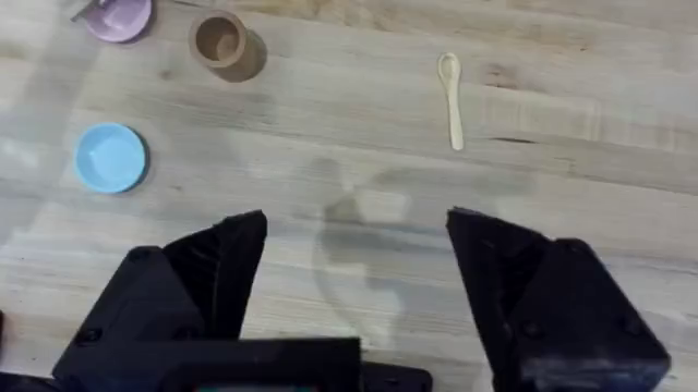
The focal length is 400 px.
Estimate the distance between the camera and the upright brown container at (x=219, y=40).
[1] 204 mm
[2] 432 mm
[3] 914 mm
[2] 432 mm

From where this photo was taken, how far away is the surface at (x=482, y=161)?
[1] 461 mm
[2] 327 mm
[1] 461 mm

Kindly provide the distance between the upright brown container at (x=219, y=40) and the surface at (x=101, y=92).
[1] 151 mm
[2] 310 mm
[1] 151 mm

Not the pixel distance, the real one: how far is the surface at (x=57, y=190) from the surface at (x=482, y=161)?
[1] 488 mm
[2] 935 mm
[1] 488 mm

Tell me the distance from the camera to the surface at (x=57, y=190).
[1] 289 mm
[2] 454 mm
[2] 454 mm

Any idea how far the surface at (x=3, y=172) is from the surface at (x=599, y=44)?
[1] 1240 mm
[2] 698 mm
[2] 698 mm

Looking at this photo, what's the depth of the surface at (x=101, y=92)?
[1] 1513 mm
[2] 1012 mm
[3] 677 mm
[4] 453 mm
[4] 453 mm

